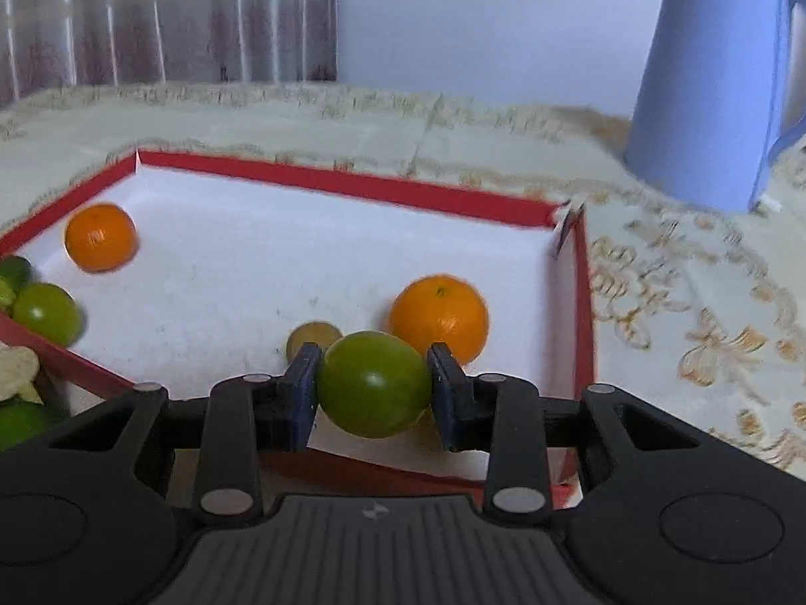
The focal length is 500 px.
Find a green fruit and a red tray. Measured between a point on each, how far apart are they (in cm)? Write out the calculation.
Green fruit: pixel (373, 384), depth ≈ 12.0 cm
Red tray: pixel (352, 185), depth ≈ 31.4 cm
Offset in the image plane ≈ 6.9 cm
Depth offset = 31.4 - 12.0 = 19.4 cm
Total distance = sqrt(offset in the image plane^2 + depth offset^2) = sqrt(6.9^2 + 19.4^2) = 20.6 cm
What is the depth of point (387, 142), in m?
0.461
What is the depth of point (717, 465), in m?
0.054
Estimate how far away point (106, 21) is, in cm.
88.4
